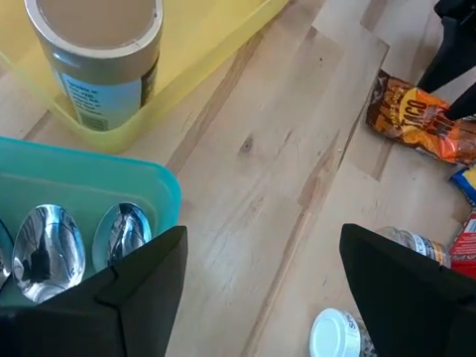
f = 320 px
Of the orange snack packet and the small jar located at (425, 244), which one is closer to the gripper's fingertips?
small jar
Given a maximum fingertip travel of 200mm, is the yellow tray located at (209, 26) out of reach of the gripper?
Yes
